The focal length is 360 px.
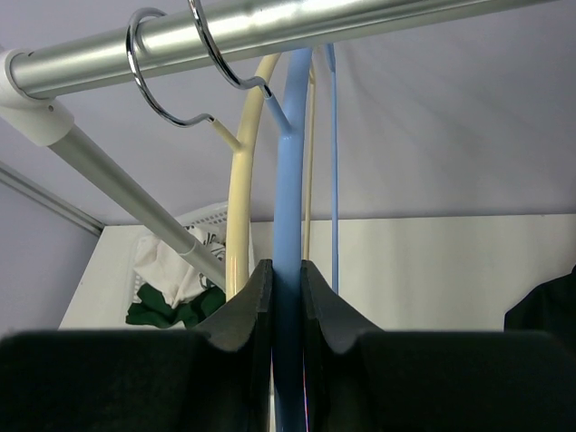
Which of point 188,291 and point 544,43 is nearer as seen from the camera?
point 544,43

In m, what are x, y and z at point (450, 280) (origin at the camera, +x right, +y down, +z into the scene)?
(0.262, 0.105, 0.567)

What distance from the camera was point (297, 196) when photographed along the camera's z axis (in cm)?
13.9

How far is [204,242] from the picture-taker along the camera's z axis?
23.88 inches

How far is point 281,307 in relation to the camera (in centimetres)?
12.1

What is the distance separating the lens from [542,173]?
0.491 m

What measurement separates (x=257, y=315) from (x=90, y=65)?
12.5 centimetres

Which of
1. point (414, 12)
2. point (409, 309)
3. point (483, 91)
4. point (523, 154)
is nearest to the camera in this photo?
point (414, 12)

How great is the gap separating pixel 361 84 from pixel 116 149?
1.430 feet

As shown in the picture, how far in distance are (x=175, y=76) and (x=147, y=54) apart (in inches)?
13.72

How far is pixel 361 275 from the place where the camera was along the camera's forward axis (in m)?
0.625

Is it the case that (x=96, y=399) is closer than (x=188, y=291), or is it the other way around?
(x=96, y=399)

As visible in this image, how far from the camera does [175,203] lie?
2.530 ft

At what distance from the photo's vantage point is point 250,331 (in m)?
0.073

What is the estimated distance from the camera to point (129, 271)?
832 mm

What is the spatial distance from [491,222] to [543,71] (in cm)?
29.2

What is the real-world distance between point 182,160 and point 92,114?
149 mm

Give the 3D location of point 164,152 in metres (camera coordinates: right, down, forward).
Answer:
(-0.208, -0.108, 0.600)

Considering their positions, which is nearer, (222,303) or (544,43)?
(544,43)

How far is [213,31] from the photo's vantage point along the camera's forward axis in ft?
0.404

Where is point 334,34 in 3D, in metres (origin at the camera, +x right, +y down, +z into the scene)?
(0.015, -0.058, 0.114)

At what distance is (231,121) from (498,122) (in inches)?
13.56

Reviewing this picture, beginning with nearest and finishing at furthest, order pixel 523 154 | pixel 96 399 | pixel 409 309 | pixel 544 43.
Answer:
pixel 96 399 → pixel 544 43 → pixel 523 154 → pixel 409 309
